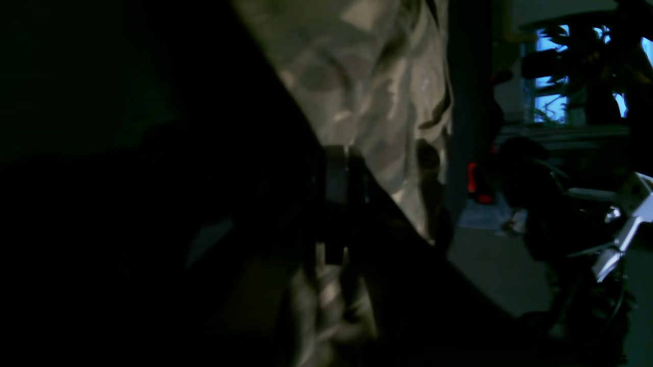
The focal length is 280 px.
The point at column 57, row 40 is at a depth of 0.080 m.
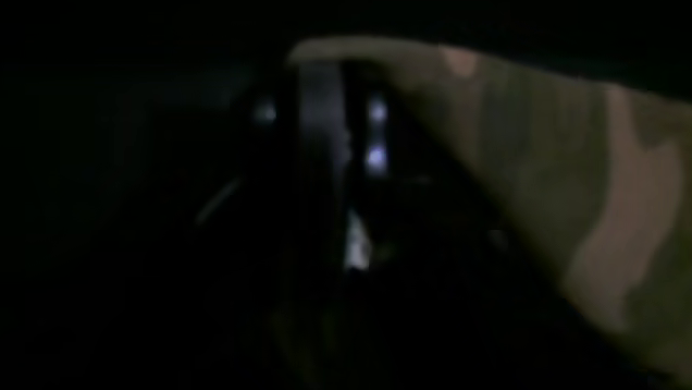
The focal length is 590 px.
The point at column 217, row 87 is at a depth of 0.250 m.
